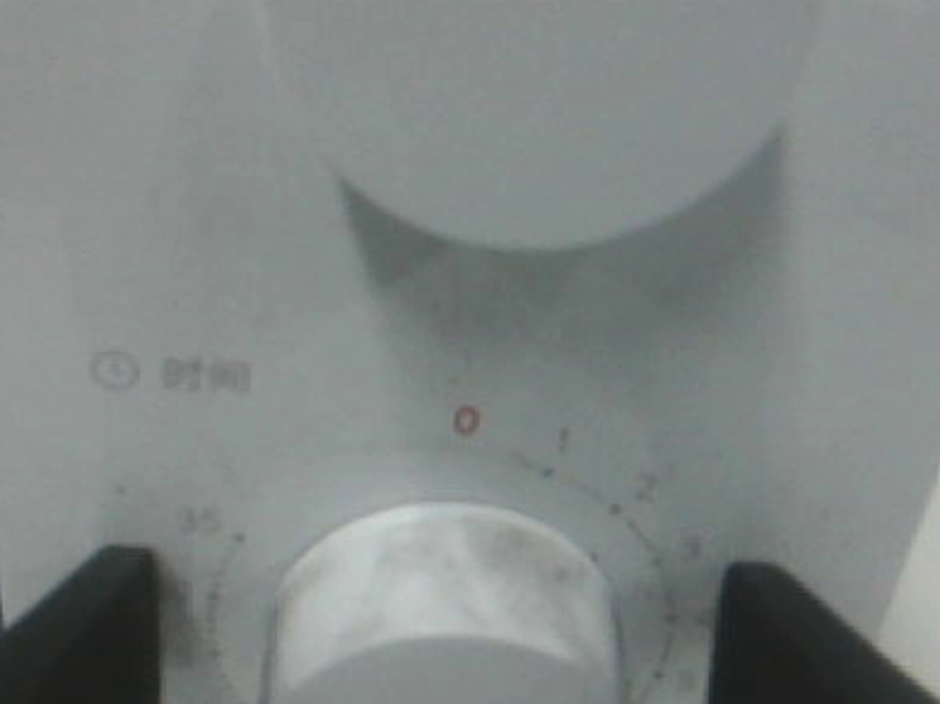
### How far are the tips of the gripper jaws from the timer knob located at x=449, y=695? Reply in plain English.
Estimated at 1.2 centimetres.

